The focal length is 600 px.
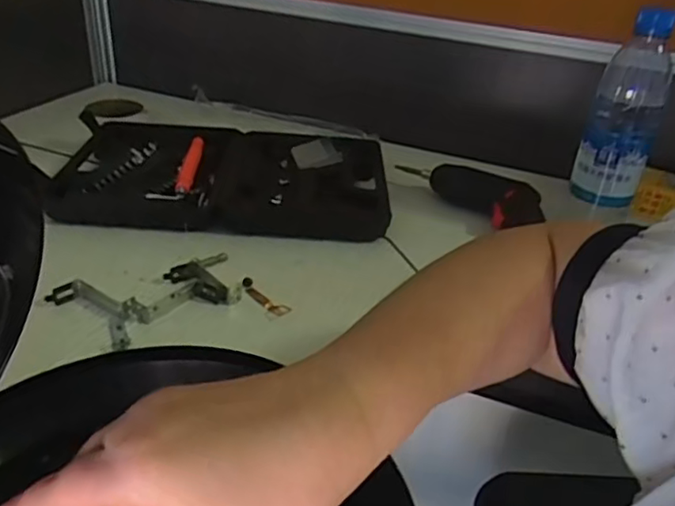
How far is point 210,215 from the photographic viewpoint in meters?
0.570

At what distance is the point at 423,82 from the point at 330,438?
2.133ft

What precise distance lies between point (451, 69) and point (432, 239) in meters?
0.250

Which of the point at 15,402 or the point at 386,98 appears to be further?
the point at 386,98

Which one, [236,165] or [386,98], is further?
[386,98]

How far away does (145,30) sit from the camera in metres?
0.865

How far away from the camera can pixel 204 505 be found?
0.641 feet

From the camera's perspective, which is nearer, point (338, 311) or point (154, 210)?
point (338, 311)

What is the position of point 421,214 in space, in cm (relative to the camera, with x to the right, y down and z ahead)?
(9.1, -4.2, 65.8)

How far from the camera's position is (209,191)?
0.631 metres

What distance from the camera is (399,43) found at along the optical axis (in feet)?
2.475

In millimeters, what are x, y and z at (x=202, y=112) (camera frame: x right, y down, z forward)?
(-191, -199, 856)

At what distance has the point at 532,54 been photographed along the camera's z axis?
2.311 feet

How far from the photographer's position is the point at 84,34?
0.899 m

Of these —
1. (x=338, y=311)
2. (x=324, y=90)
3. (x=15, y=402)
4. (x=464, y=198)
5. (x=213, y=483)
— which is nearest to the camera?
(x=213, y=483)

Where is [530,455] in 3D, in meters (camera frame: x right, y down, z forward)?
(0.214, 0.224, 0.669)

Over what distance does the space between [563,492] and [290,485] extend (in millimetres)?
401

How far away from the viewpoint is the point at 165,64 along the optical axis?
0.870 metres

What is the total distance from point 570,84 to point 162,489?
67.6 centimetres

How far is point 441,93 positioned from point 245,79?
0.293 metres

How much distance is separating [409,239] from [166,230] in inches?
9.60

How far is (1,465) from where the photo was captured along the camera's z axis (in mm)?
329

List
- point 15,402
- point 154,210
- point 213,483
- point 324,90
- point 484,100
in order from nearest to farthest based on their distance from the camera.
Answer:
point 213,483, point 15,402, point 154,210, point 484,100, point 324,90
